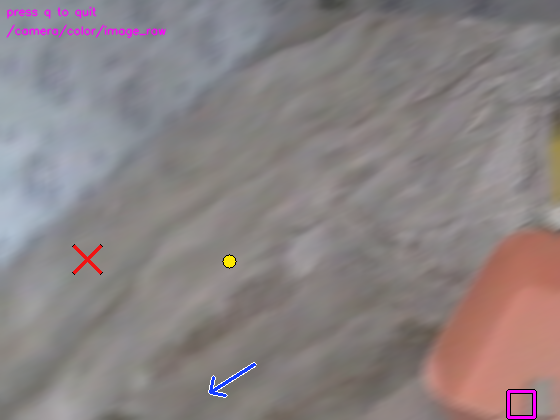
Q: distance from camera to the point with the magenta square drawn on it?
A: 15.1 inches.
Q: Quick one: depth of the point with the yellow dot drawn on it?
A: 22.0 inches.
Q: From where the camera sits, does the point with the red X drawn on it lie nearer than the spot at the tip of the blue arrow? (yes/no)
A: No.
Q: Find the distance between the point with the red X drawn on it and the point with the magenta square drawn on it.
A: 14.6 inches.
